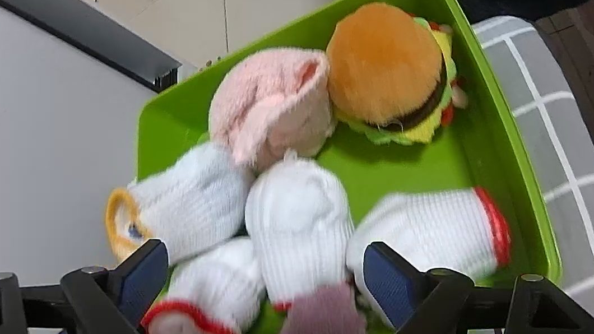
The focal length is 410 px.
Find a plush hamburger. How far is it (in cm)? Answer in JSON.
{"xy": [393, 72], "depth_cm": 20.6}
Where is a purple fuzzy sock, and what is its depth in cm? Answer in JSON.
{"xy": [324, 330], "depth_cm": 17.1}
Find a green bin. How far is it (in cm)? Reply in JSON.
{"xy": [479, 150], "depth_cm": 22.2}
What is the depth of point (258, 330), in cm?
23.2
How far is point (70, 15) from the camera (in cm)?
55.6
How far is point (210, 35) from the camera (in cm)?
92.9
